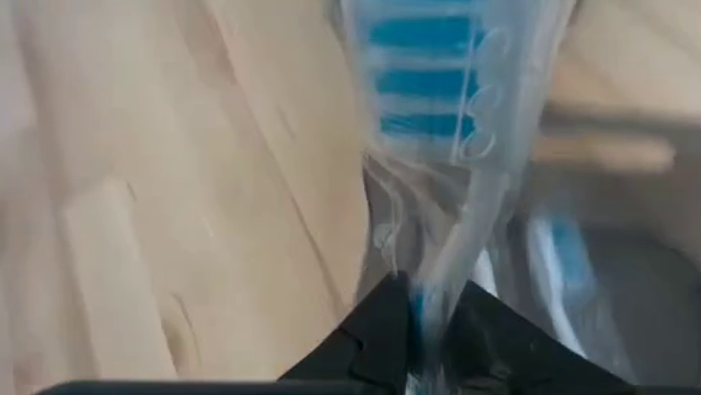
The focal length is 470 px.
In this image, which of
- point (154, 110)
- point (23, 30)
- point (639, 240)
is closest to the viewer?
point (639, 240)

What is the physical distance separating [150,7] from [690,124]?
34.4cm

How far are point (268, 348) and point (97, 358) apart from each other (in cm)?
10.0

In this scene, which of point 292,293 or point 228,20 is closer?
point 292,293

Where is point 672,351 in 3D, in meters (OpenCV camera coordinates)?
(0.128, 0.061, 0.173)

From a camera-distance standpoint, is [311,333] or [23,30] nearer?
[311,333]

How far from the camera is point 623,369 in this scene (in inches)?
6.92

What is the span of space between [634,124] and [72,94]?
0.350 metres

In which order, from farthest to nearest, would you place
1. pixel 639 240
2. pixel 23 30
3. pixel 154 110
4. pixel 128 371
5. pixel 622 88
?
pixel 23 30, pixel 154 110, pixel 128 371, pixel 622 88, pixel 639 240

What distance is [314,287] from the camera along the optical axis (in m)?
0.231

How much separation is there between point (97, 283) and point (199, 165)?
0.087 metres

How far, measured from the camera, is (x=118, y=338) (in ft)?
0.839

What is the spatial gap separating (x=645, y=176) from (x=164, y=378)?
0.820 ft

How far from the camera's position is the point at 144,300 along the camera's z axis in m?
0.259

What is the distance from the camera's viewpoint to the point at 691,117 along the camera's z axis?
202 millimetres

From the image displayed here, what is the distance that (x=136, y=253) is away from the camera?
27.2 centimetres

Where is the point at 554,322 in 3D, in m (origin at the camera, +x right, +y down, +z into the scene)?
(0.087, 0.053, 0.190)

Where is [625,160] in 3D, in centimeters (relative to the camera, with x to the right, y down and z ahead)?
(12.7, -1.7, 20.5)

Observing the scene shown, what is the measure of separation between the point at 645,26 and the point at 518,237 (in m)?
0.127

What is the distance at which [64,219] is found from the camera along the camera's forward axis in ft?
0.979

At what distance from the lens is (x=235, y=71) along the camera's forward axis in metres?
0.298

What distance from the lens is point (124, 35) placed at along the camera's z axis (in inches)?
13.51

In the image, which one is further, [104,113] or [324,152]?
[104,113]
